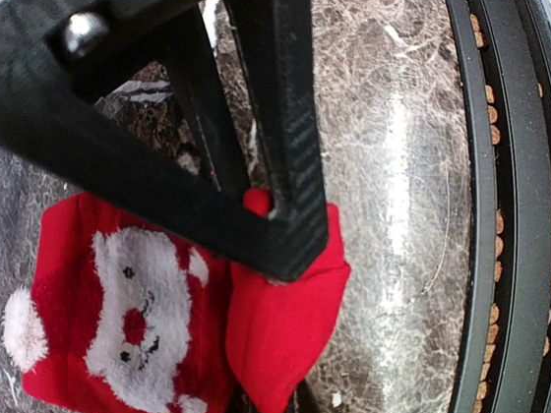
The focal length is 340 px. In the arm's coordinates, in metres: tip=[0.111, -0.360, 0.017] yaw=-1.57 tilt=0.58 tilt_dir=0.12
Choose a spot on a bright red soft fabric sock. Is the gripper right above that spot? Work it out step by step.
Bright red soft fabric sock: at (282, 324)
Going straight down, the gripper lands at: (271, 385)
Gap right in the picture ≈ 0.004 m
Gap up in the picture ≈ 0.023 m
Picture right, in the arm's axes = (cos(yaw), sin(yaw)) = (cos(-1.57), sin(-1.57)) = (0.001, -1.000)
Picture up, in the arm's axes = (-sin(yaw), cos(yaw)) = (1.000, 0.001)
Move = gap right × picture right + gap up × picture up = 0.004 × (0.001, -1.000) + 0.023 × (1.000, 0.001) = (0.023, -0.004) m
New position = tip + move = (0.111, -0.360) + (0.023, -0.004) = (0.134, -0.364) m
Length of the move = √(0.023² + (-0.004)²) = 0.023 m
Lined up (within 0.02 m)? 0.023 ≥ 0.02, so no
